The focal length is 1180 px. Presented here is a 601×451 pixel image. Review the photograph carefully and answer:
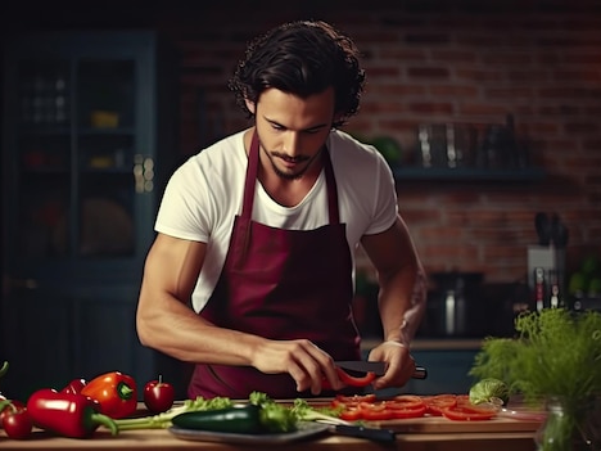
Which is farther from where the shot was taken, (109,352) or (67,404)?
(109,352)

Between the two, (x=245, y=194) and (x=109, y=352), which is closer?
(x=245, y=194)

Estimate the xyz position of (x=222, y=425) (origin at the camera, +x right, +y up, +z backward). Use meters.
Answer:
(-0.14, -0.37, -2.15)

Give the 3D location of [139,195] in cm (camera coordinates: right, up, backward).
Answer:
(-70, 13, -508)

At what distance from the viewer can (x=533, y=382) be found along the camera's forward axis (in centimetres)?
198

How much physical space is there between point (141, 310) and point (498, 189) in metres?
2.93

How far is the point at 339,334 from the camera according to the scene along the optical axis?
3.15 m

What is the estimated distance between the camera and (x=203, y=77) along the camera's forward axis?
5.44 meters

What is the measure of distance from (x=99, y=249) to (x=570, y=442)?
3.44 meters

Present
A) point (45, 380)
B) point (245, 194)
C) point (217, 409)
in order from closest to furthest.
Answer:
point (217, 409) → point (245, 194) → point (45, 380)

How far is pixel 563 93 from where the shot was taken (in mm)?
5517

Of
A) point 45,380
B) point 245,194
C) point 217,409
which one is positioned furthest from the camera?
point 45,380

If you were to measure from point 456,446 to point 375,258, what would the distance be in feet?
3.83

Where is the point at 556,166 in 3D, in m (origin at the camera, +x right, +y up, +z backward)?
(1.20, 0.28, -5.54)

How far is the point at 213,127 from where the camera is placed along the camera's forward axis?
5.42 m

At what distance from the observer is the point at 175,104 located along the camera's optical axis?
5.39 metres

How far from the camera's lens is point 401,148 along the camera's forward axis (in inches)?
215

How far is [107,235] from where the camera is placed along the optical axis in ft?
16.9

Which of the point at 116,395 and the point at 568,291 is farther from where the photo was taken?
the point at 568,291

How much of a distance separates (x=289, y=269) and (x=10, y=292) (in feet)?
7.57

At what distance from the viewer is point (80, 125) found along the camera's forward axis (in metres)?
5.17

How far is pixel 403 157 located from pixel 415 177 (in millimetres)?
136

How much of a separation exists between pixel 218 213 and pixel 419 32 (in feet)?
8.86
